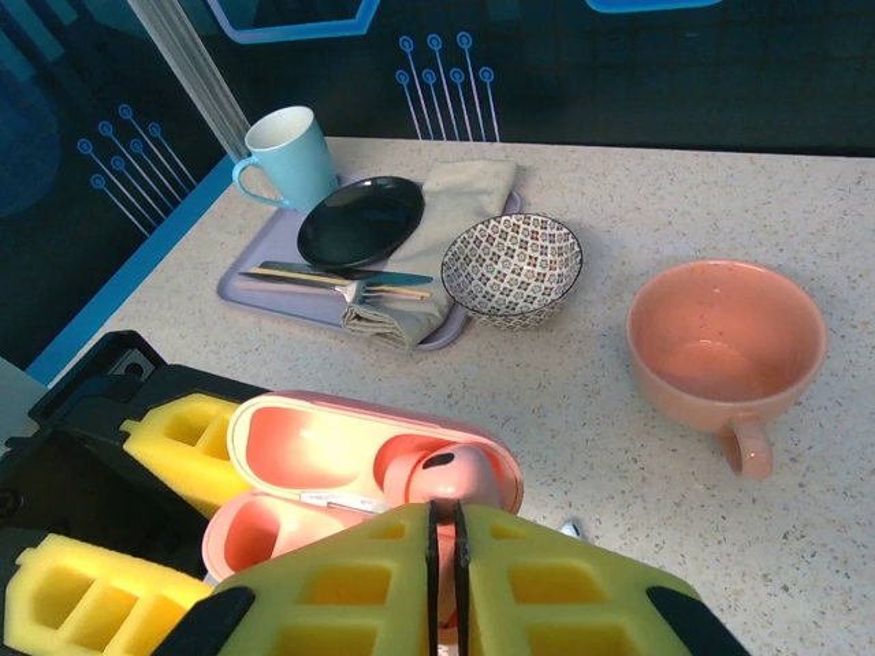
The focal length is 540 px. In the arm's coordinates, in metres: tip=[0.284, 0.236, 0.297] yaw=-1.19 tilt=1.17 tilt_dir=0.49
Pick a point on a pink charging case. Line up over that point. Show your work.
Pink charging case: at (326, 461)
Spot straight below the gripper: (447, 532)
Error right in the image ≈ -0.025 m
Error up in the image ≈ 0.015 m
Image right, in the arm's axes = (cos(yaw), sin(yaw)) = (cos(-1.19), sin(-1.19)) = (0.372, -0.928)
Image up, in the arm's axes = (-sin(yaw), cos(yaw)) = (0.928, 0.372)
Move = error right × image right + error up × image up = -0.025 × (0.372, -0.928) + 0.015 × (0.928, 0.372) = (0.005, 0.029) m
Target = tip + move = (0.284, 0.236) + (0.005, 0.029) = (0.289, 0.265) m
Distance to move = √(0.005² + 0.029²) = 0.029 m
Lined up before the move (within 0.02 m)? 0.029 ≥ 0.02, so no
